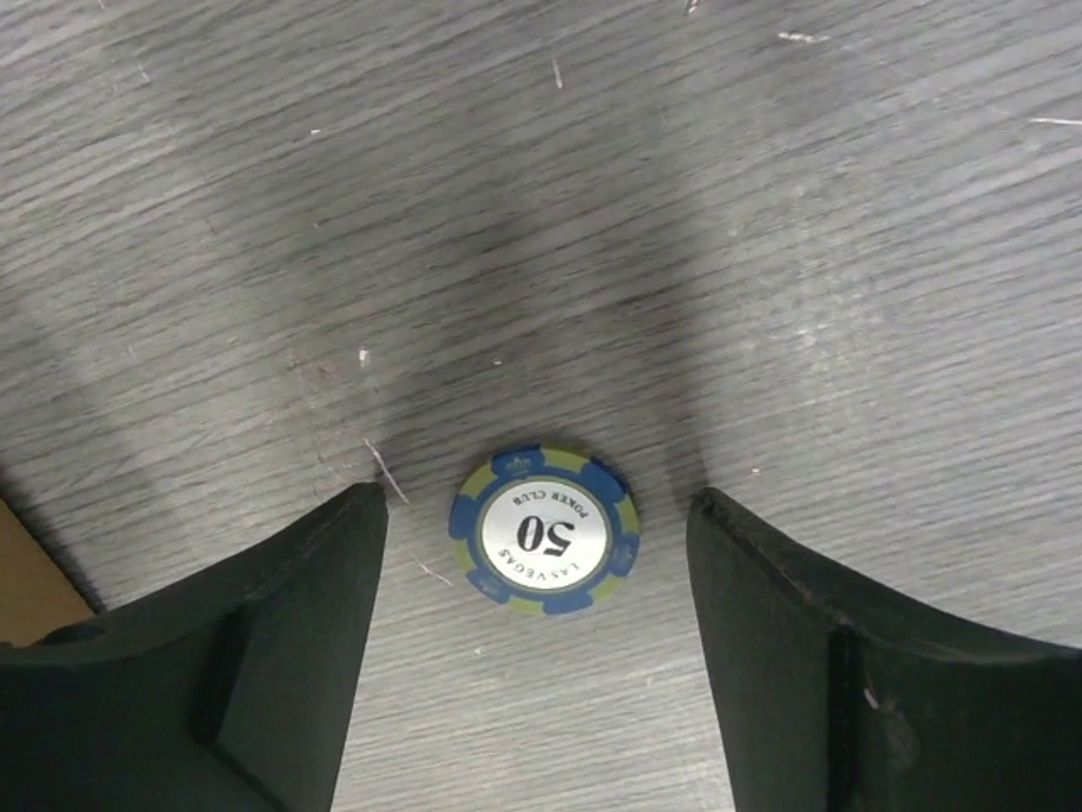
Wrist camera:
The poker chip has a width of 4 cm.
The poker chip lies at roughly 15 cm from the camera.
